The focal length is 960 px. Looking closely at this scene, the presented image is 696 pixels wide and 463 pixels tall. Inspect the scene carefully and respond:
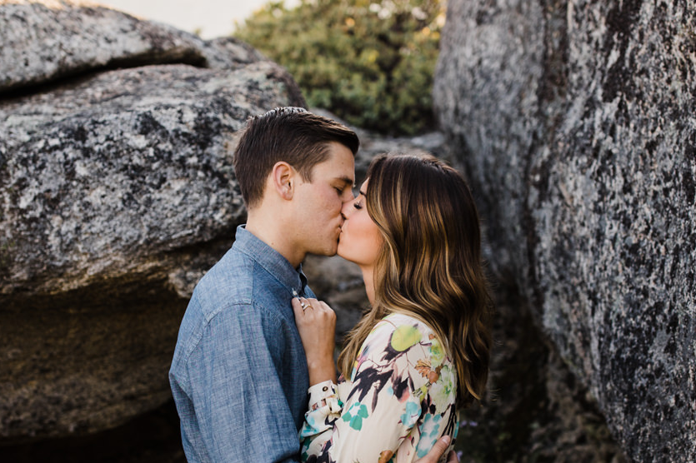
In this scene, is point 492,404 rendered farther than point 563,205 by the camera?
Yes

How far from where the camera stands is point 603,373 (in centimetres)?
349

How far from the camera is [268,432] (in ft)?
8.29

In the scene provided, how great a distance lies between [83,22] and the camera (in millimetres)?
4825

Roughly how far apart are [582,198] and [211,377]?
1.76 metres

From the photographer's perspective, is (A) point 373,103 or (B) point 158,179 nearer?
(B) point 158,179

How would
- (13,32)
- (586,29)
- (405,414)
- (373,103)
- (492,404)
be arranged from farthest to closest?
(373,103) > (492,404) > (13,32) > (586,29) > (405,414)

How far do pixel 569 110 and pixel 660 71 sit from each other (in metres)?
0.74

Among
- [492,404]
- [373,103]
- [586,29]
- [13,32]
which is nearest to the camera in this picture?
[586,29]

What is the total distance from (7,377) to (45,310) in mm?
453

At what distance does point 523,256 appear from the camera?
4595mm

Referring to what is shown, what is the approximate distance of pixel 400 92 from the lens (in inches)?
273

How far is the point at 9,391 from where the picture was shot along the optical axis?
173 inches

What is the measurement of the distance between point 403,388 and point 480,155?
2833 mm

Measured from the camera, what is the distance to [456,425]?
2898mm

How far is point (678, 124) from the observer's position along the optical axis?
3.07m

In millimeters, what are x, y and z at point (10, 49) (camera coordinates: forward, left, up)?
(4473, 1575, 848)

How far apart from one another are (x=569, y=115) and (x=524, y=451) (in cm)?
198

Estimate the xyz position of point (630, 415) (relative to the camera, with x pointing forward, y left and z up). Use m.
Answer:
(3.22, -0.95, -0.62)

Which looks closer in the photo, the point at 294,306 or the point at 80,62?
the point at 294,306

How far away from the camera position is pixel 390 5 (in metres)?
7.48

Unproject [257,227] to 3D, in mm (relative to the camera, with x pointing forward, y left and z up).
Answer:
(3029, 287, 11)

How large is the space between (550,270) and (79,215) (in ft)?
6.51
